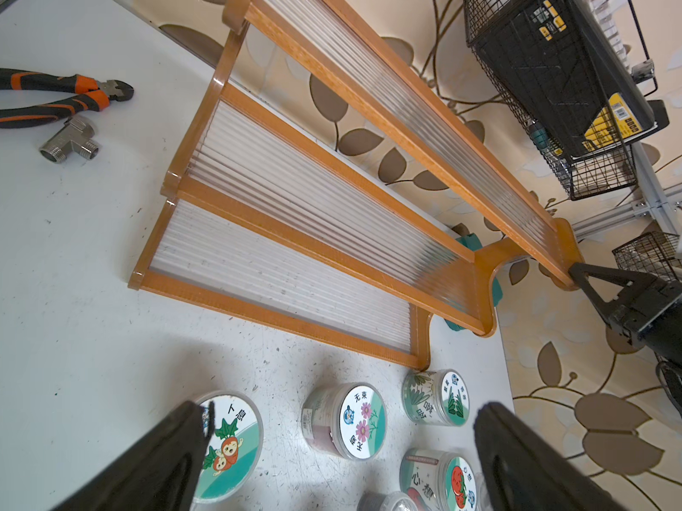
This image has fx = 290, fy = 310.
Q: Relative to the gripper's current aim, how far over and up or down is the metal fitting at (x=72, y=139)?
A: left by 0.308 m, then up by 0.051 m
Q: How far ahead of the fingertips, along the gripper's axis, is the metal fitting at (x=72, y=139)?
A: 0.284 m
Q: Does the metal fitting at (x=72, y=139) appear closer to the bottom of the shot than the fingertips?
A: no
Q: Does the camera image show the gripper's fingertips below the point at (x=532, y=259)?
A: yes
